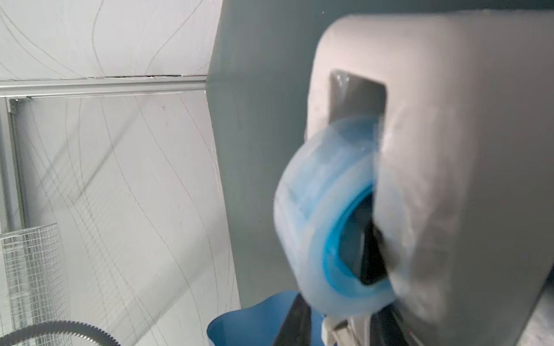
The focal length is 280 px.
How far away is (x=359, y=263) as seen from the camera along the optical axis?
65 mm

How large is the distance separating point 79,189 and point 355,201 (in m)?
0.806

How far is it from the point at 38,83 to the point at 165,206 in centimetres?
34.6

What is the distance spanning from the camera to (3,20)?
455mm

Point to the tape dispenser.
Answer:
[490, 164]

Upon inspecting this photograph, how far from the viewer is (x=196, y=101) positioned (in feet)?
2.639

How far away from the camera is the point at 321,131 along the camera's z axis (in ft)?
0.242

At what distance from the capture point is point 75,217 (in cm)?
73.3

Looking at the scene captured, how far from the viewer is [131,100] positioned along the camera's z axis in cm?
76.4

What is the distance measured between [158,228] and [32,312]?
24.1 centimetres

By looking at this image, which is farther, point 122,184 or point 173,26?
point 122,184

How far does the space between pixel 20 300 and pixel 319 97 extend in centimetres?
81.9

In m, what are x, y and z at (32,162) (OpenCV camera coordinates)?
(-0.498, -0.028, 0.714)

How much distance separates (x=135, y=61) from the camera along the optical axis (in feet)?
2.129

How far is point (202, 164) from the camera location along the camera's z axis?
2.644 ft

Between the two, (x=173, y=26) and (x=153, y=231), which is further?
(x=153, y=231)

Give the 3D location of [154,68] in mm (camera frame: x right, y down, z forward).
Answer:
(-269, -225, 694)

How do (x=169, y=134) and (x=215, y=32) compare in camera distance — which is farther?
(x=169, y=134)
